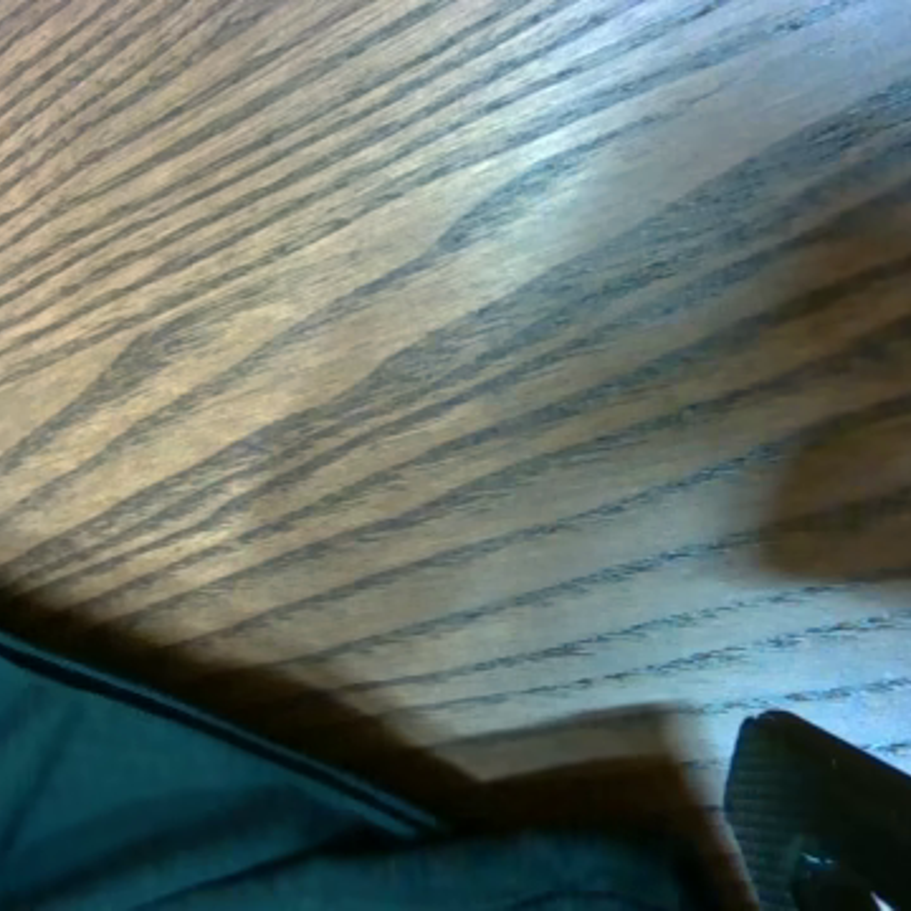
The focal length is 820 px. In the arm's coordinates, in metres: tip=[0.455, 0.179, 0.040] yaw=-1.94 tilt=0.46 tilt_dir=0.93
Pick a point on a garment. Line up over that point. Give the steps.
Garment: at (142, 808)
Where the gripper would land: (470, 584)
Gap right in the image ≈ -0.071 m
Gap up in the image ≈ -0.071 m
Image right, in the arm's axes = (cos(yaw), sin(yaw)) = (cos(-1.94), sin(-1.94)) = (-0.361, -0.933)
Image up, in the arm's axes = (-sin(yaw), cos(yaw)) = (0.933, -0.361)
Move = gap right * image right + gap up * image up = -0.071 * (-0.361, -0.933) + (-0.071) * (0.933, -0.361) = (-0.041, 0.092) m
New position = tip + move = (0.455, 0.179) + (-0.041, 0.092) = (0.414, 0.271) m
Length of the move = sqrt((-0.041)^2 + 0.092^2) = 0.101 m
Lined up already (within 0.02 m)? 0.101 >= 0.02, so no
